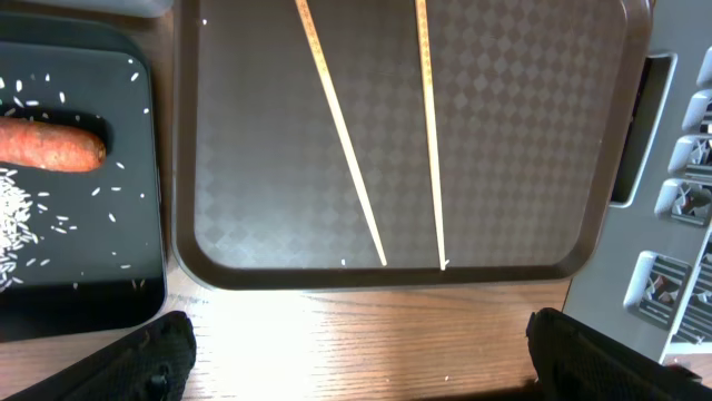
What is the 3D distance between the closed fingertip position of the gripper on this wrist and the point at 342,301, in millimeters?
234

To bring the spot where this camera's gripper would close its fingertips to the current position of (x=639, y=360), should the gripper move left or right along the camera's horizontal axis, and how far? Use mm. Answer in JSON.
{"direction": "right", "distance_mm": 52}

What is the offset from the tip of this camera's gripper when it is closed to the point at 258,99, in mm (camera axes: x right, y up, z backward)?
(-73, 108, -169)

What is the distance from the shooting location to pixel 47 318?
9.75 inches

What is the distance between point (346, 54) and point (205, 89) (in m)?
0.11

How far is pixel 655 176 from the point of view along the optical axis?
34.4 centimetres

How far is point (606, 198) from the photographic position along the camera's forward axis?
14.84 inches

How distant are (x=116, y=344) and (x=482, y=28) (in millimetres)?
330

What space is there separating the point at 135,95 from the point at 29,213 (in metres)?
0.10

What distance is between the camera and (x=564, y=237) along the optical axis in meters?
0.39

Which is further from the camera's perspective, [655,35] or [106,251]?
[655,35]

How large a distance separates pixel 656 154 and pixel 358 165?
0.958 feet

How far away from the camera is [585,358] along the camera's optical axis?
0.238 feet

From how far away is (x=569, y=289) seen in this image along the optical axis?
16.08 inches

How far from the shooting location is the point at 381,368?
0.35 m

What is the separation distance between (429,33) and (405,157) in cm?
10.2

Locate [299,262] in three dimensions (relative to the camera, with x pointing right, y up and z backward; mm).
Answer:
(-50, -51, -302)

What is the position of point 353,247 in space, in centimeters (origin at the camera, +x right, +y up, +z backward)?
(-0.5, -4.1, -31.4)

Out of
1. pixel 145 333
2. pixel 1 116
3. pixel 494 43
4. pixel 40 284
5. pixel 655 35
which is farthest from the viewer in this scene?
pixel 655 35

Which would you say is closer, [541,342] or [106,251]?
[541,342]

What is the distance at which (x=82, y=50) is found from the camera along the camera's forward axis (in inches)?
8.85

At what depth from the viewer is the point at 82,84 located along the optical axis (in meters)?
0.23

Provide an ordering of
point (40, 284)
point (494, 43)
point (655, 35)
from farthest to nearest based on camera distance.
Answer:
point (655, 35) → point (494, 43) → point (40, 284)

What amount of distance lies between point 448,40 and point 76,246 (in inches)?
12.63

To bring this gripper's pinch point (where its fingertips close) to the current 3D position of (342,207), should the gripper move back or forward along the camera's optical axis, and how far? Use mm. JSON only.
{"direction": "forward", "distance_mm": 207}

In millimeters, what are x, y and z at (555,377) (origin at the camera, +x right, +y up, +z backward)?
(46, -41, -84)

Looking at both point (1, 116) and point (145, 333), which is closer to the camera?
point (145, 333)
